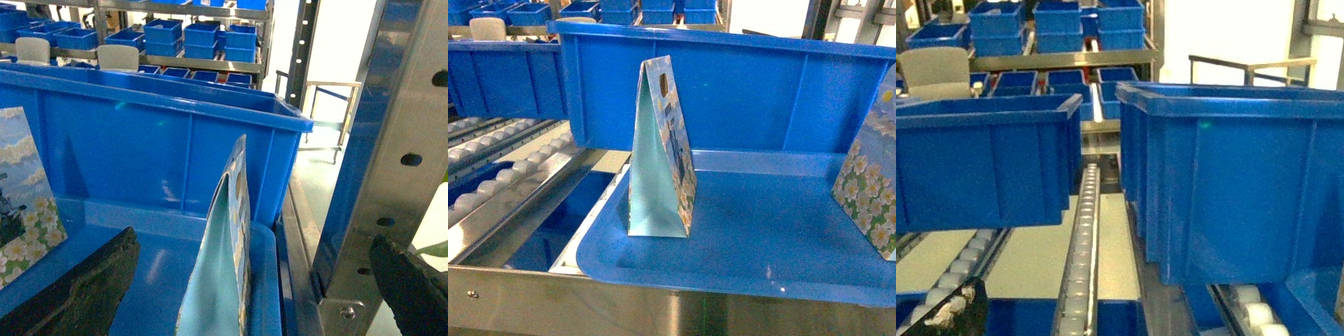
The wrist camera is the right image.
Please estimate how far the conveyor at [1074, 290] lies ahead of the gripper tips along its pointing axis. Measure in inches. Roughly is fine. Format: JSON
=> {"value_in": 11}
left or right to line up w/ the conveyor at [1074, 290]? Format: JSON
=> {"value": "left"}
